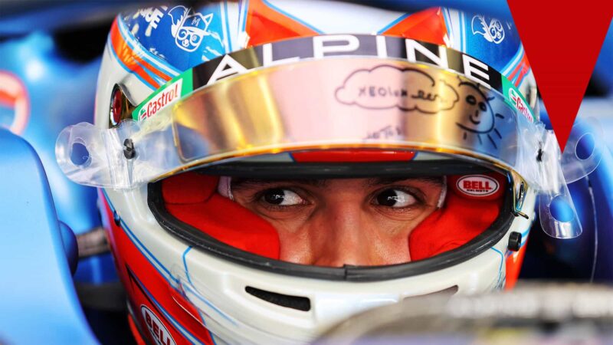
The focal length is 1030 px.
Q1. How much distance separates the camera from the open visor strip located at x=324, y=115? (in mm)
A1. 533 mm

